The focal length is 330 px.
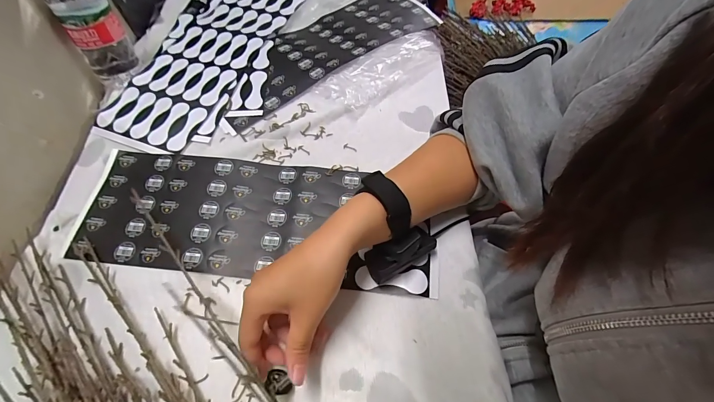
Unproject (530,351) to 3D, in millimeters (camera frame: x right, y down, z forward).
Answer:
(172, 150, 326)

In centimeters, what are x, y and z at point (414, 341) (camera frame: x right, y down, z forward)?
(5.5, 13.6, 31.7)

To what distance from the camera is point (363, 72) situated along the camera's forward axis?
0.47 metres

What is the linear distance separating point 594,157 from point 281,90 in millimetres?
388

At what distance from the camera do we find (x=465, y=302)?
0.33 m

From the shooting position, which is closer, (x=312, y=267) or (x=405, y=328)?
(x=312, y=267)

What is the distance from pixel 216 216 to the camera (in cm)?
37.6

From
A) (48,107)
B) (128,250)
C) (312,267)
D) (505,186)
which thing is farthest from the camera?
(48,107)

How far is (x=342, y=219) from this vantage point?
0.924 feet

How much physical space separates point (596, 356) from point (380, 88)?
381mm

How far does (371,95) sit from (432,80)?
0.10m

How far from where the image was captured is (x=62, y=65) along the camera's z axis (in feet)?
1.44

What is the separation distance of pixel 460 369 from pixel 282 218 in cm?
23.8

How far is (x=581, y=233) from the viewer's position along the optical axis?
213 millimetres

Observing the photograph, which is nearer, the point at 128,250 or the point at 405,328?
the point at 405,328

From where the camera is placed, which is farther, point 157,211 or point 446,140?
point 157,211

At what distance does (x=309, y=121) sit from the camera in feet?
1.44

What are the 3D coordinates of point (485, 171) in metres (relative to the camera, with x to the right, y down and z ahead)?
(0.122, -0.028, 0.312)

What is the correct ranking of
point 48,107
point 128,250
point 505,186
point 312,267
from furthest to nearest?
point 48,107
point 128,250
point 505,186
point 312,267

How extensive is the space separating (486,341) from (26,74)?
0.60m

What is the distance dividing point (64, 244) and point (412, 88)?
47.0 cm

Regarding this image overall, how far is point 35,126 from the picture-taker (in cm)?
40.6

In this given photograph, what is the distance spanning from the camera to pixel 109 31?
1.436 feet
